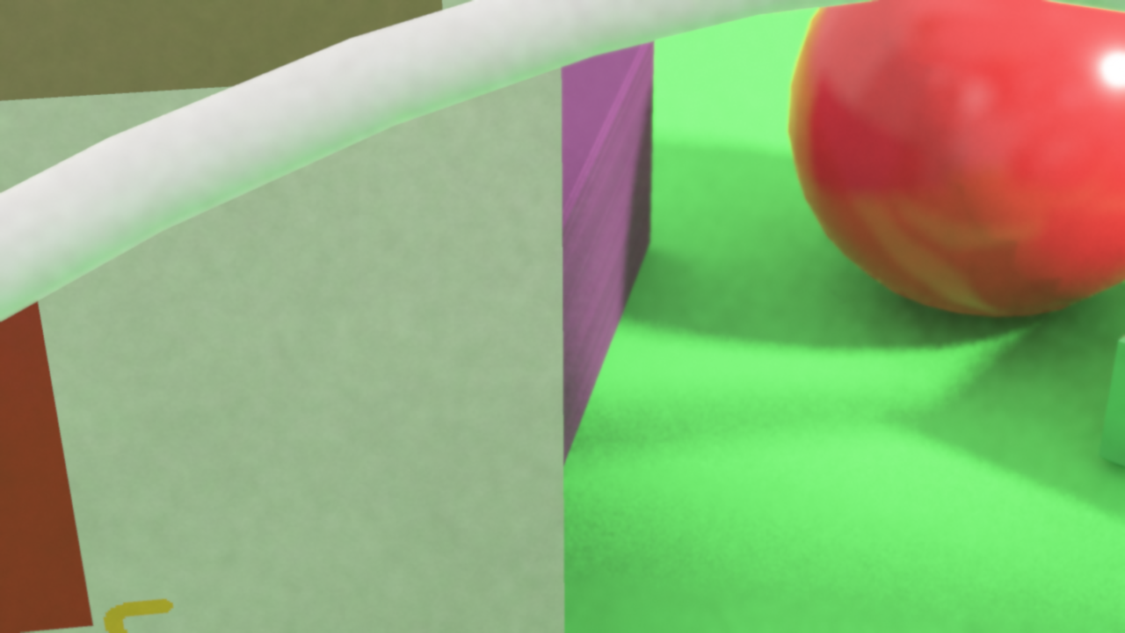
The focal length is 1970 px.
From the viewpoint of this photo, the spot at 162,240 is 9 in away.
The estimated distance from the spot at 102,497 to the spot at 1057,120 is 7 in.
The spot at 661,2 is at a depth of 7 in.
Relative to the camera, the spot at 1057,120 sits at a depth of 14 in.
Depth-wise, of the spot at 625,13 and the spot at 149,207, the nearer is the spot at 149,207.
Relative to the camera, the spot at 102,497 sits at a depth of 10 in.
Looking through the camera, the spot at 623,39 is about 7 in away.
